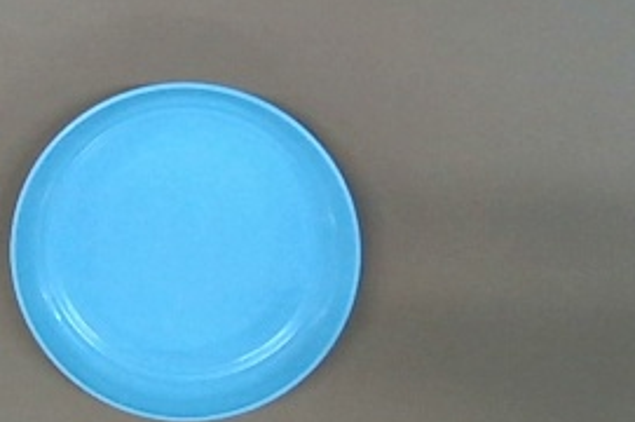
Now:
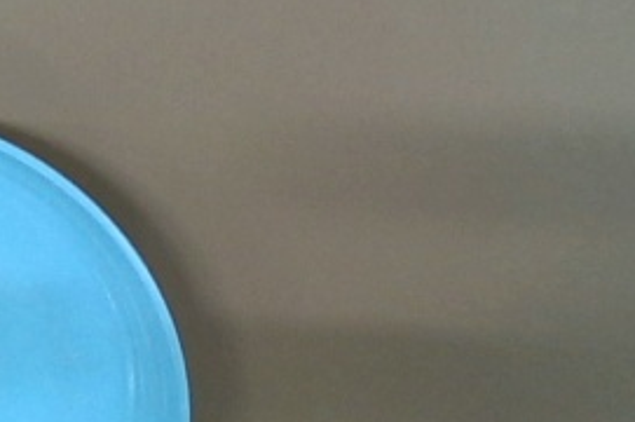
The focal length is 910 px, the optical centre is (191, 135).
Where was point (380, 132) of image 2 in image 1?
[468, 97]
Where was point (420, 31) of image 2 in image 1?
[491, 41]
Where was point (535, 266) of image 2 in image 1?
[555, 174]
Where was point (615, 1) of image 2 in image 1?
[599, 25]
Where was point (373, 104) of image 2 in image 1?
[465, 82]
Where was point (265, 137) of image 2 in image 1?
[404, 99]
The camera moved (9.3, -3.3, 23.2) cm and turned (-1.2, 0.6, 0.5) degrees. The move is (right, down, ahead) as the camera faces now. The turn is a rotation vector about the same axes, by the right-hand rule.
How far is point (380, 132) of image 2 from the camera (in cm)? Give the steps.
In image 1: (468, 97)
Lens distortion: small
With the camera's turn undone = (468, 97) rotated by (1.2, -0.6, -0.5) degrees = (457, 76)
Parallax in x = 457 - 380 = 77 px
Pixels from centre = 457 - 191 = 266 px
Depth = (focal length * move right - pixels from centre * move ahead) / parallax = (910 * 9.3 - 266 * 23.2) / 77 = (8463 - 6171.2) / 77 = 2291.8 / 77 = 29.8 cm
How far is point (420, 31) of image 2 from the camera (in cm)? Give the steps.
In image 1: (491, 41)
Lens distortion: small
With the camera's turn undone = (491, 41) rotated by (1.2, -0.6, -0.5) degrees = (480, 19)
Parallax in x = 480 - 420 = 60 px
Pixels from centre = 480 - 191 = 289 px
Depth = (focal length * move right - pixels from centre * move ahead) / parallax = (910 * 9.3 - 289 * 23.2) / 60 = (8463 - 6704.8) / 60 = 1758.2 / 60 = 29.3 cm
